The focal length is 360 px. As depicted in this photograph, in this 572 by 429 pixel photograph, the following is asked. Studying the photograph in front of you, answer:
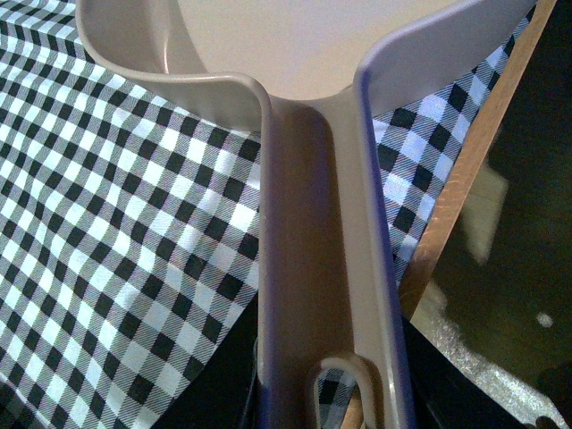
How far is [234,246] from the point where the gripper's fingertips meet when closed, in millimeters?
73

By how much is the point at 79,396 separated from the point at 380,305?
17.9 cm

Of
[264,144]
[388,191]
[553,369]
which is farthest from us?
[553,369]

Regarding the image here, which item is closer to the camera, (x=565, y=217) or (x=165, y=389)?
(x=165, y=389)

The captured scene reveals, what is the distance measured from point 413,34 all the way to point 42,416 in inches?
9.38

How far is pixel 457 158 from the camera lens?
17.0cm

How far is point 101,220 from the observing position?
19.8 centimetres

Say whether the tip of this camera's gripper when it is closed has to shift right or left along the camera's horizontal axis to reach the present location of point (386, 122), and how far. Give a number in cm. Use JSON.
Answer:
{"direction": "right", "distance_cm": 3.6}

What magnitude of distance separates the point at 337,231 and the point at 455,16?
6.4cm

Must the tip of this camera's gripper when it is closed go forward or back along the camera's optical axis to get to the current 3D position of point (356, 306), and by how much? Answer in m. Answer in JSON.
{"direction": "back", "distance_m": 0.022}

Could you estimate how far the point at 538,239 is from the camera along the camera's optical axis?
0.579m

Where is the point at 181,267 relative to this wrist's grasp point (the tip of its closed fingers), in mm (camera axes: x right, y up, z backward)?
(-59, -2, -70)

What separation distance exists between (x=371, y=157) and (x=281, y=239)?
0.028 m

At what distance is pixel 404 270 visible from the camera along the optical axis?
0.161 meters

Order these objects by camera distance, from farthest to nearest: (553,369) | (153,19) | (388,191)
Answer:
(553,369)
(153,19)
(388,191)

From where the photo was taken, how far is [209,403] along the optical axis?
6.0 cm

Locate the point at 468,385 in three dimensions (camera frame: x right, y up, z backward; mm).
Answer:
(34, -31, -65)

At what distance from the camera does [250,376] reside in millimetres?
65

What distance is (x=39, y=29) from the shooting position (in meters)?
0.250

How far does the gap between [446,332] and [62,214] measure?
598 millimetres

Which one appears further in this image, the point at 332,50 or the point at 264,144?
the point at 332,50

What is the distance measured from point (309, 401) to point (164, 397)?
11.2 cm

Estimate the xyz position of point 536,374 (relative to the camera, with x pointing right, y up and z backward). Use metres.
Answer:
(0.389, -0.240, -0.547)

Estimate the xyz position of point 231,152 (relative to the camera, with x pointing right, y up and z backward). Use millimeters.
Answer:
(-26, 33, -176)

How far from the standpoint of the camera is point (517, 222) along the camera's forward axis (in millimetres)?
593

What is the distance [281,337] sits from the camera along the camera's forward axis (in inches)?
2.96

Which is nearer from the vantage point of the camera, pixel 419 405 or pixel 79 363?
pixel 419 405
